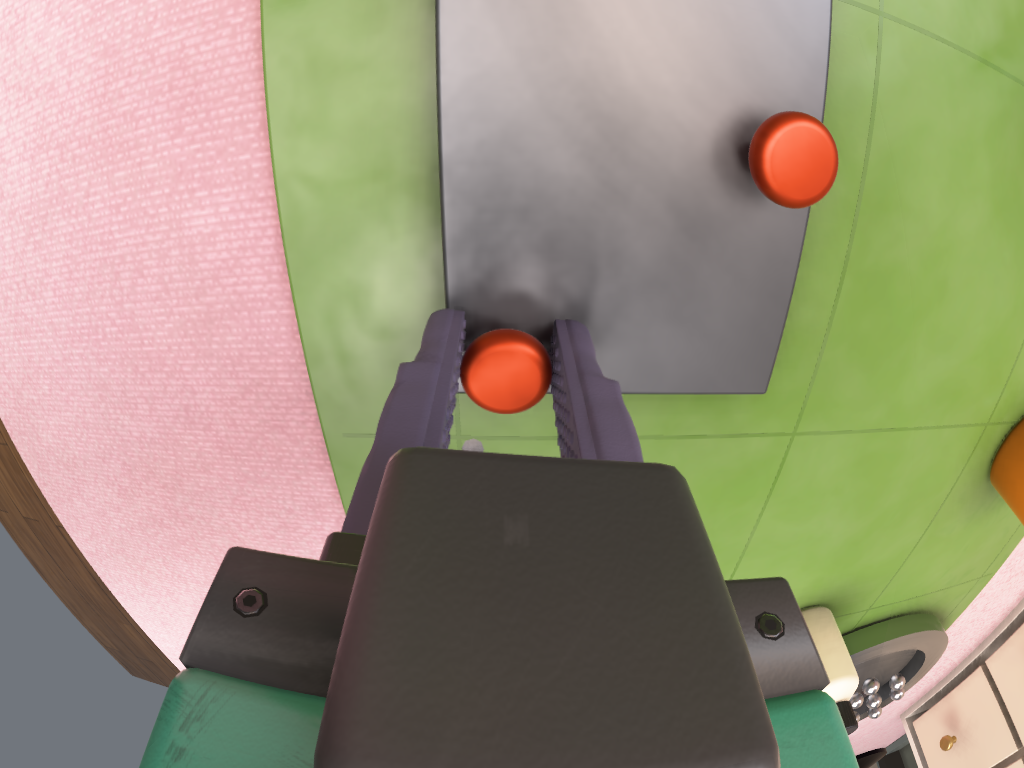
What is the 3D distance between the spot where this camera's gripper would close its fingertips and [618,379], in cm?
4.2

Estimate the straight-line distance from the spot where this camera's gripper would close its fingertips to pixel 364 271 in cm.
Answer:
5.5

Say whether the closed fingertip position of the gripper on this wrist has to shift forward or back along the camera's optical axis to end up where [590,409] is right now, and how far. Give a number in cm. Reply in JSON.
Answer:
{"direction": "back", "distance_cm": 5.0}

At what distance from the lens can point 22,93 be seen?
12.4 centimetres

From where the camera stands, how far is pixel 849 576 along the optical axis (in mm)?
275

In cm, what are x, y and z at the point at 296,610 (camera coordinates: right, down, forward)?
(-2.6, 2.7, 5.4)

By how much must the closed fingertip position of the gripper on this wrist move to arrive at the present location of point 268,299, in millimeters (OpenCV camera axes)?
(-93, -18, 15)

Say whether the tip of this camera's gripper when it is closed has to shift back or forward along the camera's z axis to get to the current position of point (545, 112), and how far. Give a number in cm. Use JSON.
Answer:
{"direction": "back", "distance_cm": 3.8}

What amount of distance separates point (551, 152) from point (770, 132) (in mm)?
62

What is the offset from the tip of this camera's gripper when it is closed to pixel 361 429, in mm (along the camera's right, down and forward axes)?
(-61, 34, 39)

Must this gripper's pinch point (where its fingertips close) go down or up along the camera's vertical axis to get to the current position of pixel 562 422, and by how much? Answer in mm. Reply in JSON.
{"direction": "down", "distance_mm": 25}

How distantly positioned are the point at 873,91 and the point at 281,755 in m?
0.225

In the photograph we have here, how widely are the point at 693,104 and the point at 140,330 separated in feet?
0.773

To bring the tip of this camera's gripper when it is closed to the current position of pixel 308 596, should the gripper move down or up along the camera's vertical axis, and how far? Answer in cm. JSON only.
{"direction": "down", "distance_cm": 4.2}

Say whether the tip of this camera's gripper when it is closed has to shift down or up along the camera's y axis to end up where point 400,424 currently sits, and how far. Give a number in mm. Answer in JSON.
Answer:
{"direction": "down", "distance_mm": 24}

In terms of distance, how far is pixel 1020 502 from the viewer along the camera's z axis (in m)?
0.194

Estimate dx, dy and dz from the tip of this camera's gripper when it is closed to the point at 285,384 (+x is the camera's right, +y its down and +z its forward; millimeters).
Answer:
(-95, 15, 36)

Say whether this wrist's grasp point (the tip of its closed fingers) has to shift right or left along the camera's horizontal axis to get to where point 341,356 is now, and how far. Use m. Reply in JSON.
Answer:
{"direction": "left", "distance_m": 0.064}

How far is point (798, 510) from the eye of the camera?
236mm

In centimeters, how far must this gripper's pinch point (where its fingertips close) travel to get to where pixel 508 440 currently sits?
5.7
